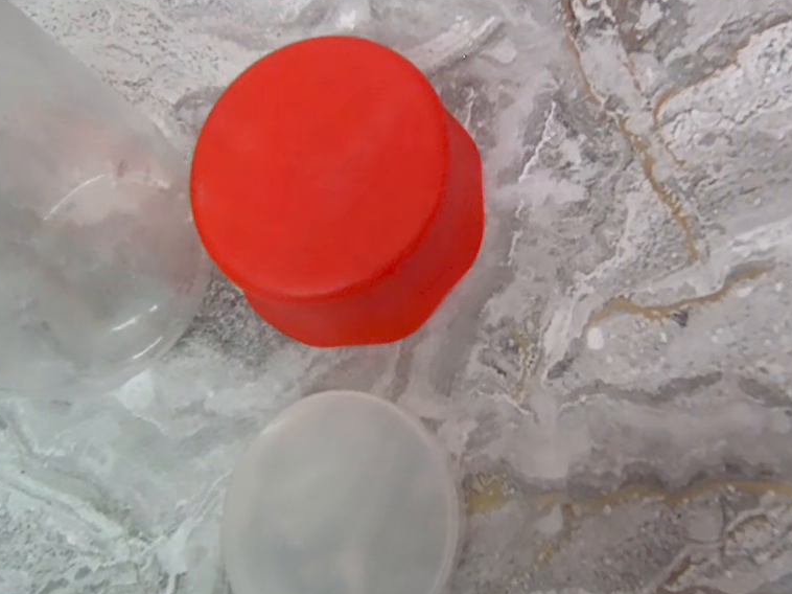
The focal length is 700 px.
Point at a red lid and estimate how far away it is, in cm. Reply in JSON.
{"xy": [333, 165], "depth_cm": 16.5}
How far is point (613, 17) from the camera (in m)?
0.196
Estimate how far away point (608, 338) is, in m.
0.174
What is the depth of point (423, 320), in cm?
18.1
